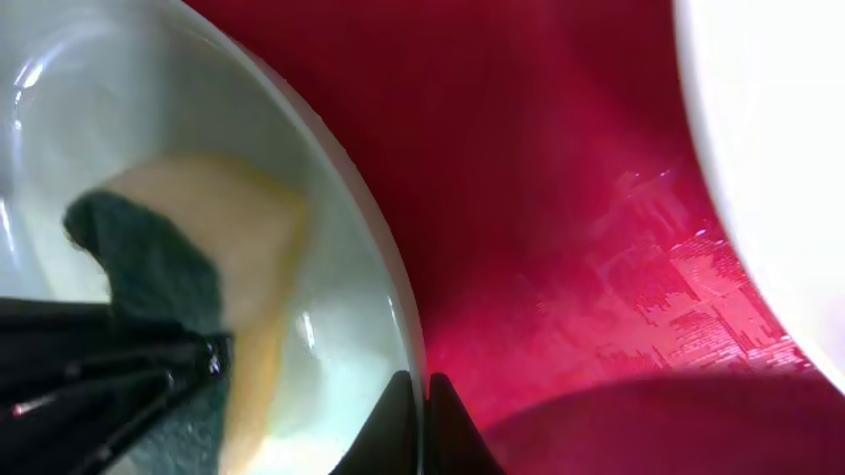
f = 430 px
the white plate at (130, 85) offset left or right of the fingertips (m; use signs: + is left):
0.083
the sponge offset left or right of the fingertips (m; count left as positive):
0.047
camera-to-sponge distance (m):
0.088
